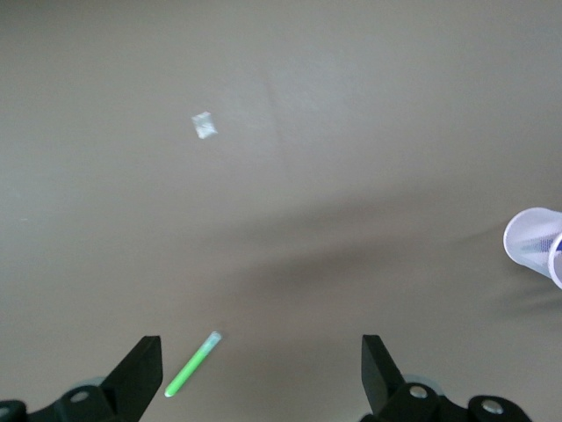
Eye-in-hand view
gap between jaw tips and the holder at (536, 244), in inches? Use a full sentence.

The distance from the fingertips to the holder at (536, 244) is 15.8 inches.

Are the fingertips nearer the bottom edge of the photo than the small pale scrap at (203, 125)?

Yes.

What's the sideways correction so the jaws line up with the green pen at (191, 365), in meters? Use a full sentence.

The left/right displacement of the green pen at (191, 365) relative to the tool tip is 0.133 meters left.

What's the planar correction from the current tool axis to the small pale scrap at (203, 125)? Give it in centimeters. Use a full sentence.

Aligning the claw with the small pale scrap at (203, 125) in the gripper's frame takes 9.7 centimeters left and 15.5 centimeters up.

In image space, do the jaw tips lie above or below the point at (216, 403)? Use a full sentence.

The jaw tips appear above the point at (216, 403) in the frame.

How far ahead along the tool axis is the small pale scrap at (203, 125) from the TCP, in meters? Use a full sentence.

Measured along the approach axis, the fingertips are short of the small pale scrap at (203, 125) by 0.302 meters.

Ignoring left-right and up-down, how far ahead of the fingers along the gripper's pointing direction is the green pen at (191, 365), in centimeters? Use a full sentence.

Measured along the approach axis, the fingertips are short of the green pen at (191, 365) by 34.3 centimeters.

